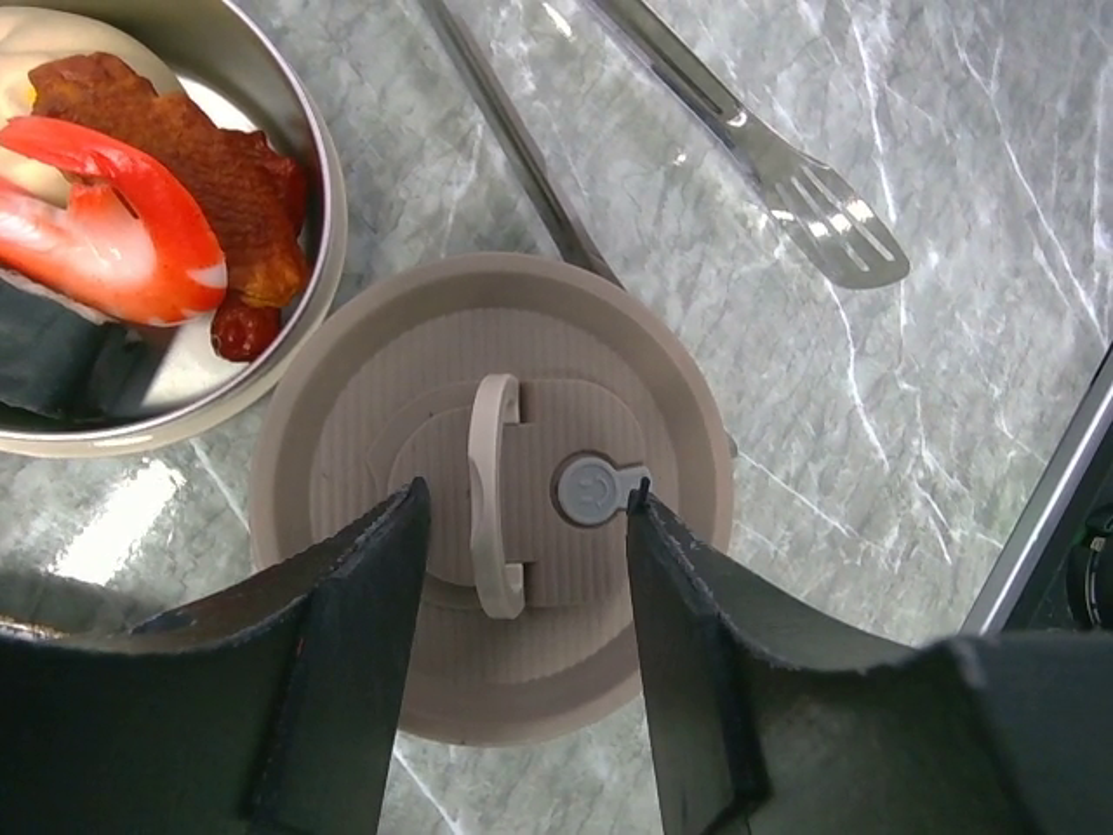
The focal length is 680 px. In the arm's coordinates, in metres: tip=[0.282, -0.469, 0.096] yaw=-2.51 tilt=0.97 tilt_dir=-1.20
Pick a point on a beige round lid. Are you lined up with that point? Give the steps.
Beige round lid: at (512, 381)
Where the gripper would land, going straight down: (512, 499)
Error right in the image: about -0.002 m
Error up in the image: about 0.028 m
Image right, in the arm's axes = (cos(yaw), sin(yaw)) = (cos(-2.51), sin(-2.51)) = (-0.807, -0.590)
Image up, in the arm's axes = (-sin(yaw), cos(yaw)) = (0.590, -0.807)
Move = error right * image right + error up * image up = -0.002 * (-0.807, -0.590) + 0.028 * (0.590, -0.807) = (0.018, -0.021) m
Goal = tip + move = (0.282, -0.469) + (0.018, -0.021) = (0.300, -0.490) m
Length of the move = sqrt(0.018^2 + (-0.021)^2) = 0.028 m
Lined up (within 0.02 m)? 0.028 >= 0.02, so no
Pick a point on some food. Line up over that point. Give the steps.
Food: at (145, 268)
Where the gripper would land, going straight down: (512, 499)
Error right in the image: about -0.080 m
Error up in the image: about 0.050 m
Image right, in the arm's axes = (cos(yaw), sin(yaw)) = (cos(-2.51), sin(-2.51)) = (-0.807, -0.590)
Image up, in the arm's axes = (-sin(yaw), cos(yaw)) = (0.590, -0.807)
Move = error right * image right + error up * image up = -0.080 * (-0.807, -0.590) + 0.050 * (0.590, -0.807) = (0.094, 0.007) m
Goal = tip + move = (0.282, -0.469) + (0.094, 0.007) = (0.376, -0.462) m
Length of the move = sqrt(0.094^2 + 0.007^2) = 0.094 m
Lined up already (within 0.02 m)? 0.094 >= 0.02, so no
